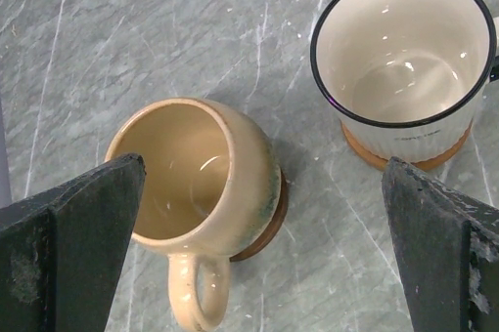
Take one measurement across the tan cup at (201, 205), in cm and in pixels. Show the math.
Physical span ≈ 9.1 cm
Edges: (137, 241), (278, 164)
Span in the image = sqrt((278 - 137)^2 + (241 - 164)^2) = 161 px
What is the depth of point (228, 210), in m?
0.225
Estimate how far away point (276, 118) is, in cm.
33.2
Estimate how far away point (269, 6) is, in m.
0.368
